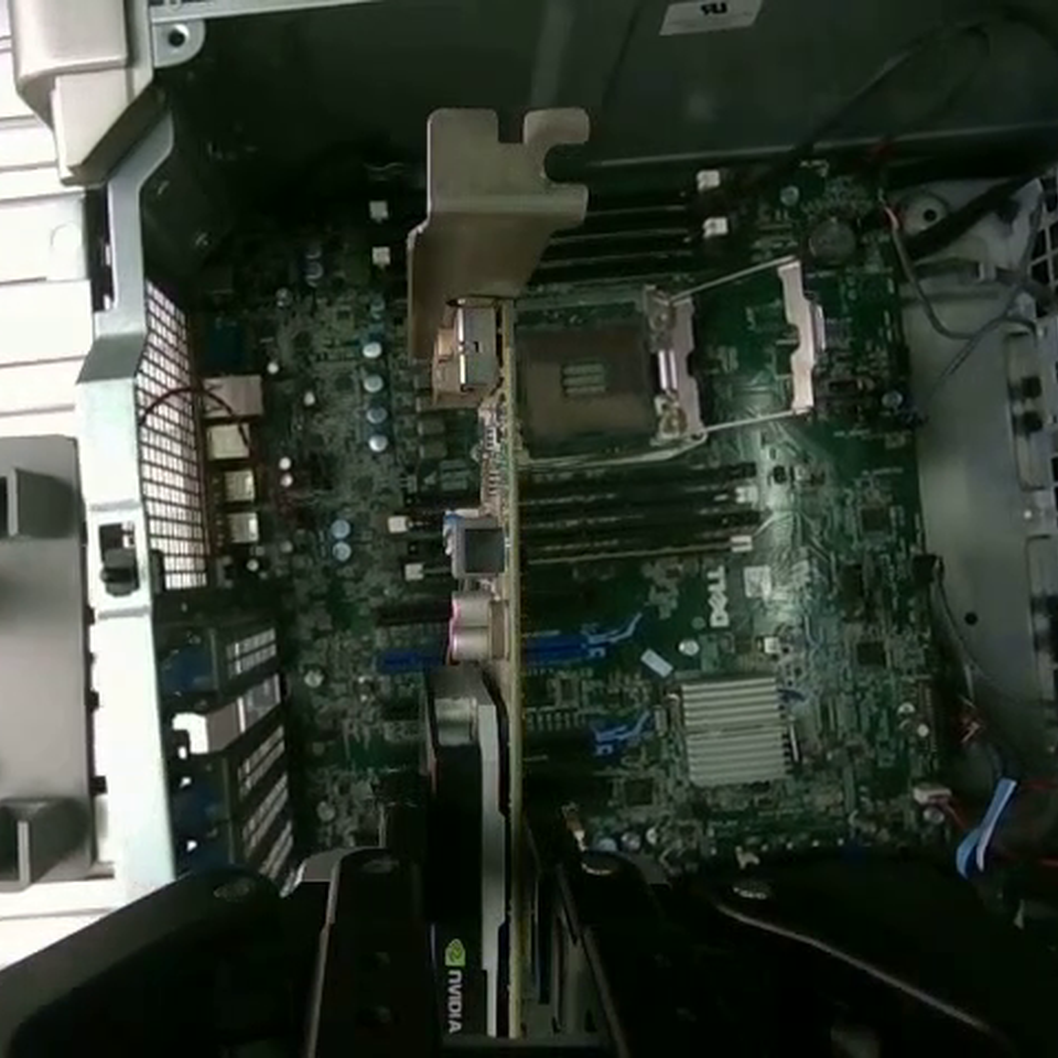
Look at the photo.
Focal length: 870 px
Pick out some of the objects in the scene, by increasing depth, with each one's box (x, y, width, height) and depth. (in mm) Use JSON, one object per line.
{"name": "blue plastic part", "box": [170, 782, 57, 60], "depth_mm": 270}
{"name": "blue plastic part", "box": [159, 646, 55, 48], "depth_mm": 271}
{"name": "blue plastic part", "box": [176, 840, 58, 35], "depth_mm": 273}
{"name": "blue plastic part", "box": [957, 778, 61, 99], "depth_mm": 284}
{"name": "silver heat sink", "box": [681, 677, 108, 110], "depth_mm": 372}
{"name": "blue plastic part", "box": [593, 710, 62, 46], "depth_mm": 375}
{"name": "green motherboard", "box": [201, 165, 738, 701], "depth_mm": 378}
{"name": "blue plastic part", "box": [525, 633, 64, 22], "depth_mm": 379}
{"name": "blue plastic part", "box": [377, 648, 66, 29], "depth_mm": 379}

